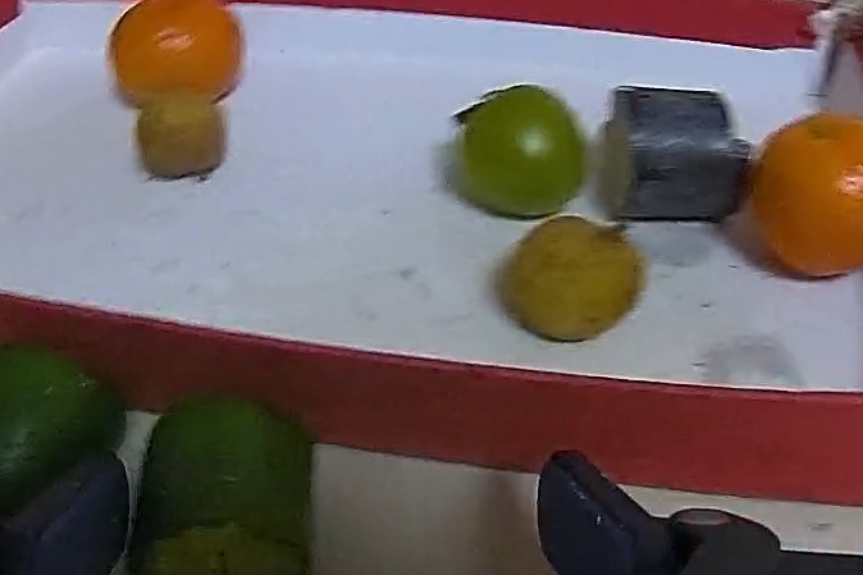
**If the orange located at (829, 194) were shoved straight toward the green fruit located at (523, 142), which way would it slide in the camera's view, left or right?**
Left

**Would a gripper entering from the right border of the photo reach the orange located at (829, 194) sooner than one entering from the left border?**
Yes

